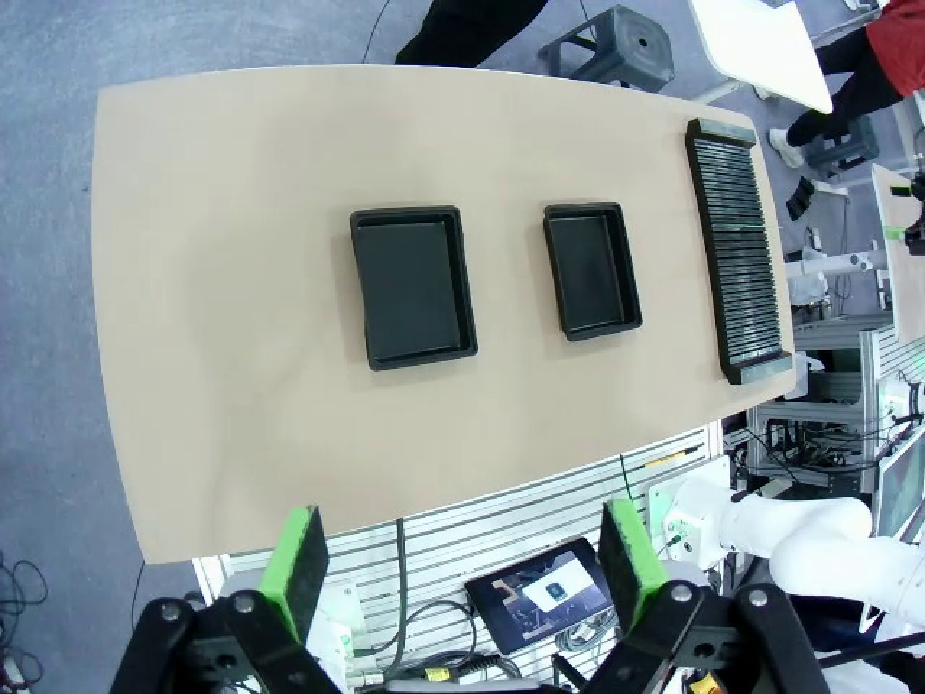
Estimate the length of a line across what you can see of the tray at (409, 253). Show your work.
True size: about 13.2 cm
Opposite edges: (361, 291), (467, 278)
Size in pixels = sqrt((467 - 361)^2 + (291 - 278)^2) = 107 px
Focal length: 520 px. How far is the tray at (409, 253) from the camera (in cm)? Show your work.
Depth = focal length * true size / size in pixels = 520 * 13.2 / 107 = 64.1 cm
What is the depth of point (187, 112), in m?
0.532
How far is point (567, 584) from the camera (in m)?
0.813
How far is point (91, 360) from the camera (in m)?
1.188
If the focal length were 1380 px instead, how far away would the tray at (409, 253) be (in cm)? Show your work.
Depth = focal length * true size / size in pixels = 1380 * 13.2 / 107 = 170.2 cm
